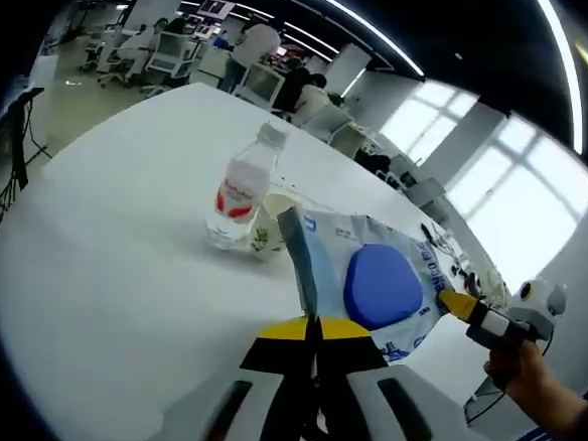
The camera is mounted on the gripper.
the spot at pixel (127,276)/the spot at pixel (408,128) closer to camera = the spot at pixel (127,276)
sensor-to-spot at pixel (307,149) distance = 0.80 m
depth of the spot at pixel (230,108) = 0.70 m
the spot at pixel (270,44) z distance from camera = 1.83 m
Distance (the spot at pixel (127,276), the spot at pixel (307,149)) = 0.75 m
